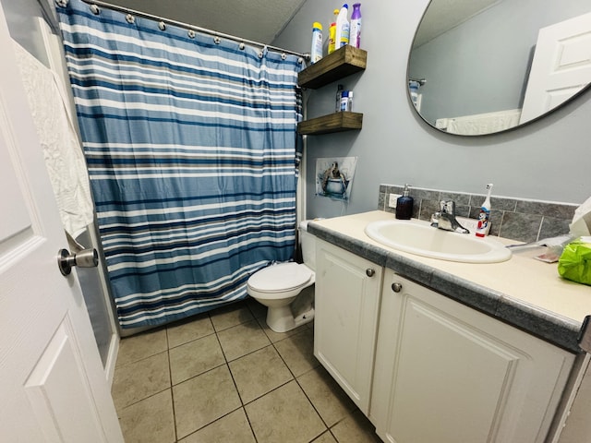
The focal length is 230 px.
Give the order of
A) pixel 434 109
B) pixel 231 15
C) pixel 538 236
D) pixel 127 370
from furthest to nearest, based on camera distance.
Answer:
pixel 231 15, pixel 127 370, pixel 434 109, pixel 538 236

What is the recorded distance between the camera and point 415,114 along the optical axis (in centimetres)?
115

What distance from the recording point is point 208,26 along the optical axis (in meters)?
1.97

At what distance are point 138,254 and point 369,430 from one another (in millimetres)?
1573

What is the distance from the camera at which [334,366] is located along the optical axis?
1150mm

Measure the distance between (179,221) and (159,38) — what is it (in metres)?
1.06

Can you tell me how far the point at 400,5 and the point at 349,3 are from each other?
0.38 m

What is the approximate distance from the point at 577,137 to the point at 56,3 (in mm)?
2179

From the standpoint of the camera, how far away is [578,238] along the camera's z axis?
2.03 ft

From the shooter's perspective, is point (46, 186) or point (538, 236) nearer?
point (46, 186)

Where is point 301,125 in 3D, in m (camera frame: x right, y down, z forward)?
(0.05, -0.72, 1.74)

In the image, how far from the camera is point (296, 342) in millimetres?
1549

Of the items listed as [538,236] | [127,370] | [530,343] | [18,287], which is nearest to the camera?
[18,287]

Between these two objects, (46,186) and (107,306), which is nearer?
(46,186)

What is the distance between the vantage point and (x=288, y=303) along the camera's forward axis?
5.17 ft

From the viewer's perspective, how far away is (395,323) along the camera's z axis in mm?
794

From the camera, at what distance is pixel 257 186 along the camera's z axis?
176cm

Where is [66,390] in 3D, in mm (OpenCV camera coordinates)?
(-469, 348, 476)

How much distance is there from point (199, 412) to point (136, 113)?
161 cm

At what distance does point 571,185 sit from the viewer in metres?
0.75

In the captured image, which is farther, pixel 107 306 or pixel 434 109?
pixel 107 306

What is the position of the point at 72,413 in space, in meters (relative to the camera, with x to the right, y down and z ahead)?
(-0.47, 0.40, 0.48)

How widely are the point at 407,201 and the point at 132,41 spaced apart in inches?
66.8
